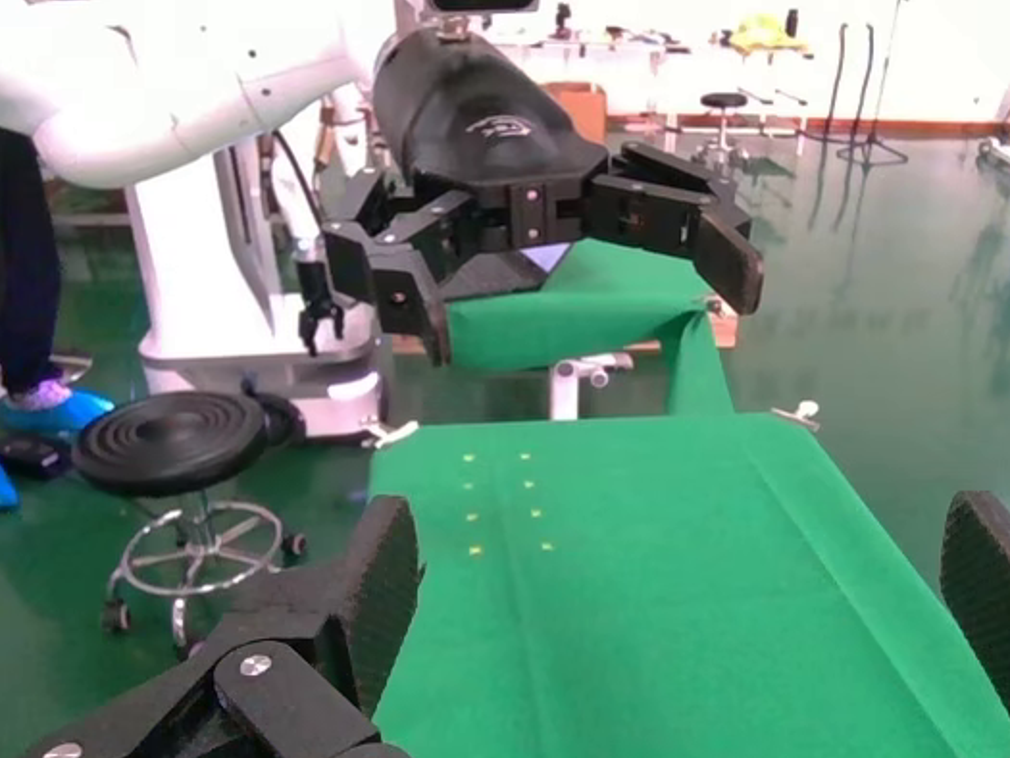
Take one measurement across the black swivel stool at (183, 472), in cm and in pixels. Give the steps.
Real span ≈ 38.8 cm
Edges: (168, 392), (206, 595)
Span in pixels = √((206 - 168)² + (595 - 392)²) = 207 px
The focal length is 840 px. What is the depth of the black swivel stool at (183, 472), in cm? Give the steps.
Distance from the camera = focal length · real span / span in pixels = 840 · 38.8 / 207 = 157.4 cm
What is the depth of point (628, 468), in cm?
104.1
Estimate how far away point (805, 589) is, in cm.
84.8
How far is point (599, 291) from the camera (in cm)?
168.5
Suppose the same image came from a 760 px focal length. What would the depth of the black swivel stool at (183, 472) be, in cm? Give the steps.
Distance from the camera = focal length · real span / span in pixels = 760 · 38.8 / 207 = 142.5 cm
